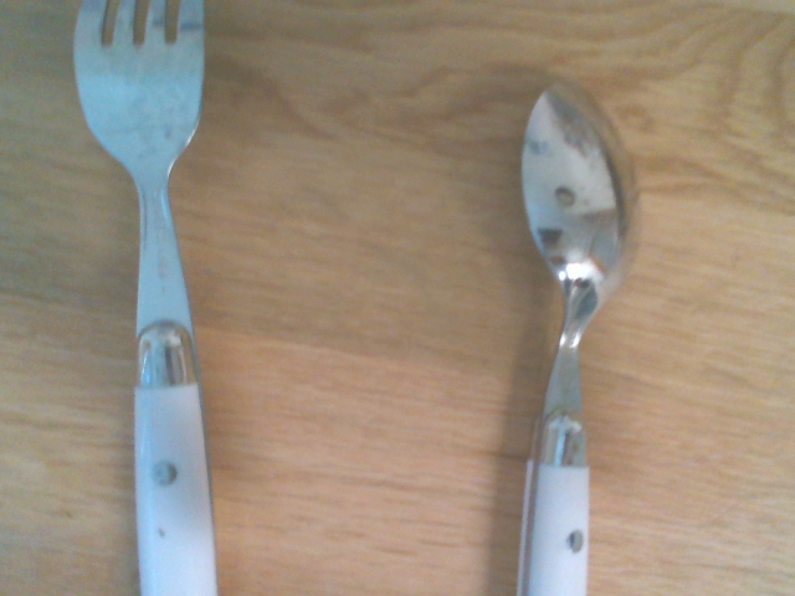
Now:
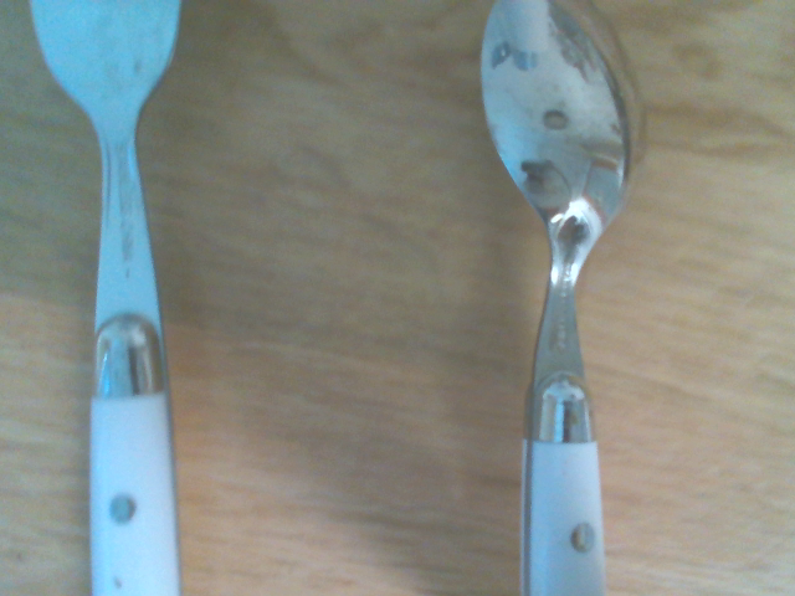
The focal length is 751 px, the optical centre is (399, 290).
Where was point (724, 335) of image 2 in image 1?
[674, 338]
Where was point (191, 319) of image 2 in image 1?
[215, 326]
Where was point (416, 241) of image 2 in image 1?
[410, 257]
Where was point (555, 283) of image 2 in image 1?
moved
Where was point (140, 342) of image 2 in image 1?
[176, 343]
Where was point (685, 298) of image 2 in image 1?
[640, 306]
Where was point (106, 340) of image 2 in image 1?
[147, 342]
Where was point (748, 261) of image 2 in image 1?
[694, 274]
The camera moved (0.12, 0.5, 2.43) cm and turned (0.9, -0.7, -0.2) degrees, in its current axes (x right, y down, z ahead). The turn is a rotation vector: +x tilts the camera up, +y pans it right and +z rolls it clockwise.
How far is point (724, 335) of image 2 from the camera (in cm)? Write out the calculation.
In image 1: (674, 338)
Lens distortion: small
Without the rotation = (674, 338) rotated by (-0.9, 0.7, 0.2) degrees = (685, 351)
Parallax in x = 685 - 724 = -39 px
Pixels from centre = 685 - 399 = 286 px
Depth = (focal length * move right - pixels from centre * move ahead) / parallax = (751 * 0.12 - 286 * 2.43) / (-39) = (90.12 - 694.98) / (-39) = -604.86 / (-39) = 15.5 cm
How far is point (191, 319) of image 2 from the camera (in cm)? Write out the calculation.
In image 1: (215, 326)
Lens distortion: small
Without the rotation = (215, 326) rotated by (-0.9, 0.7, 0.2) degrees = (224, 337)
Parallax in x = 224 - 191 = 33 px
Pixels from centre = 224 - 399 = -175 px
Depth = (focal length * move right - pixels from centre * move ahead) / parallax = (751 * 0.12 - (-175) * 2.43) / 33 = (90.12 - (-425.25)) / 33 = 515.37 / 33 = 15.6 cm
